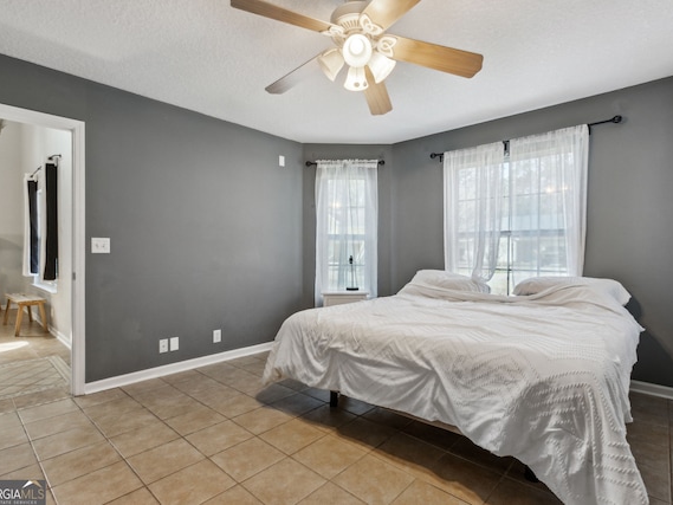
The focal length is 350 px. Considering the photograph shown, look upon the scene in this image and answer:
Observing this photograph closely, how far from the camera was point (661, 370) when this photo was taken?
2675 millimetres

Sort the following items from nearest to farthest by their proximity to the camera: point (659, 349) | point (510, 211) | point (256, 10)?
point (256, 10) → point (659, 349) → point (510, 211)

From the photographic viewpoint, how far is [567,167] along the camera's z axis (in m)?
3.10

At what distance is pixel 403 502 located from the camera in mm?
1572

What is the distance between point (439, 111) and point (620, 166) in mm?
1627

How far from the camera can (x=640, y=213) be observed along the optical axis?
278 cm

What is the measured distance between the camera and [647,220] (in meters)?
2.75

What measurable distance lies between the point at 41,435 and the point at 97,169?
76.3 inches

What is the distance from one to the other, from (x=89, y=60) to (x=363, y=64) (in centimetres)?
208

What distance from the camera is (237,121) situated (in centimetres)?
372

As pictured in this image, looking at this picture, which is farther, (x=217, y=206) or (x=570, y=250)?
(x=217, y=206)

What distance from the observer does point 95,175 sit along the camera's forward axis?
9.49 ft

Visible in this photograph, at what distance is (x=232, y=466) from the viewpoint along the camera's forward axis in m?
1.86

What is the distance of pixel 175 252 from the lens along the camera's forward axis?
336cm

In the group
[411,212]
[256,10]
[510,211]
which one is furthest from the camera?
[411,212]

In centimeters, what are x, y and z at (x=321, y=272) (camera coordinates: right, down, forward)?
(-19, 25, 438)

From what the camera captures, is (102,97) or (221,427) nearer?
(221,427)

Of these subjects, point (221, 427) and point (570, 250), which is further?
point (570, 250)

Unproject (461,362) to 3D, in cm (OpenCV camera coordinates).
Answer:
(62, 54, 170)

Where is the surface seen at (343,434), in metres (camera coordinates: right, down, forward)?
(0.05, 1.15, 2.19)

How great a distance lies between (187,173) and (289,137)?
136 cm

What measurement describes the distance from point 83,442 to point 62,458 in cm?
16

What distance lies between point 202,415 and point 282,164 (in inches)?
113
